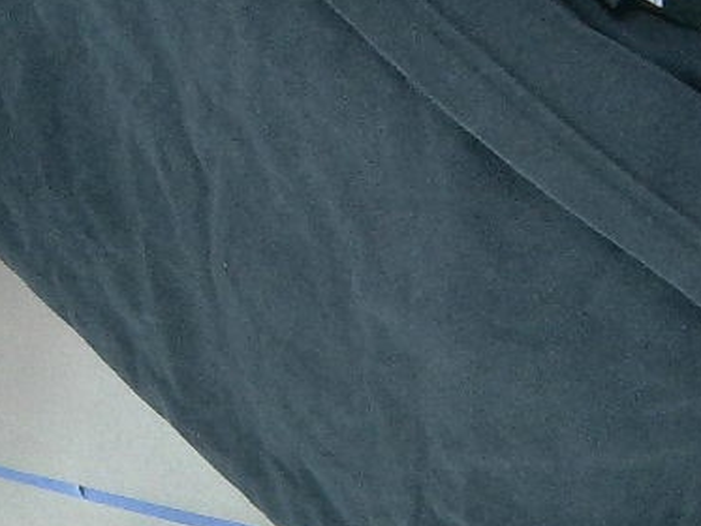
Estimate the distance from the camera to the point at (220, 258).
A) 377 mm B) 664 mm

A) 377 mm

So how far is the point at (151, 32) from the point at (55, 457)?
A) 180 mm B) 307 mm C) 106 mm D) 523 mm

B) 307 mm

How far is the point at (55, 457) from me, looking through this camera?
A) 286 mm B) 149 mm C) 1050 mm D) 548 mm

D) 548 mm

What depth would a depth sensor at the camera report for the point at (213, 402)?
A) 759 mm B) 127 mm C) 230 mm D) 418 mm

D) 418 mm

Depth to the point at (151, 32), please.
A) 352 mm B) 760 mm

A) 352 mm

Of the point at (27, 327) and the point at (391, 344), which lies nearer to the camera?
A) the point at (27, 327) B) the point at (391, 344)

B) the point at (391, 344)

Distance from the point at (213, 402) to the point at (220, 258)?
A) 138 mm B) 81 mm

B) 81 mm

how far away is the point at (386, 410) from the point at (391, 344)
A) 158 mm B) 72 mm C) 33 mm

C) 33 mm

